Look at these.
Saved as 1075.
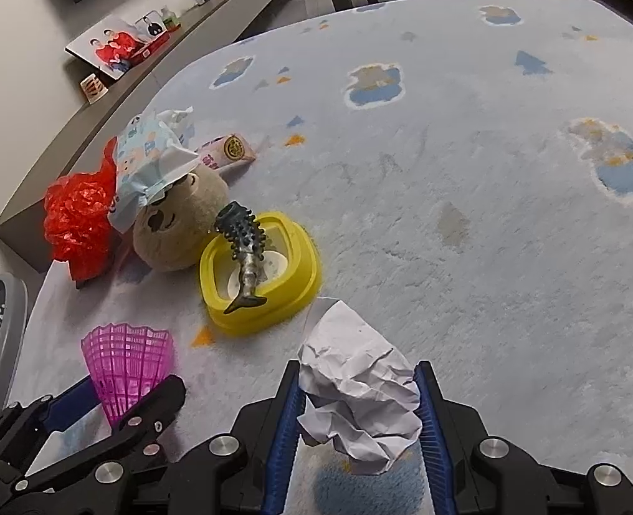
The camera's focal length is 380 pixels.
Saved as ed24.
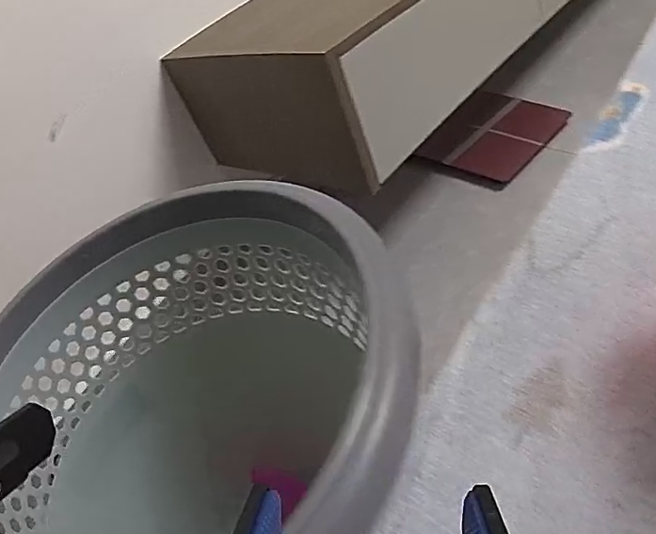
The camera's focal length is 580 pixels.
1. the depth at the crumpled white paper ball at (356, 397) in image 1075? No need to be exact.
Estimated at 0.10 meters.
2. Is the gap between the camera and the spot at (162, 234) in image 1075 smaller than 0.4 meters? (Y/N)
Y
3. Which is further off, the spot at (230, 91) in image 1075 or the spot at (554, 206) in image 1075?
That would be the spot at (230, 91) in image 1075.
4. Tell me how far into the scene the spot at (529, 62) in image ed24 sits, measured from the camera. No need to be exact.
I'd say 1.23 meters.
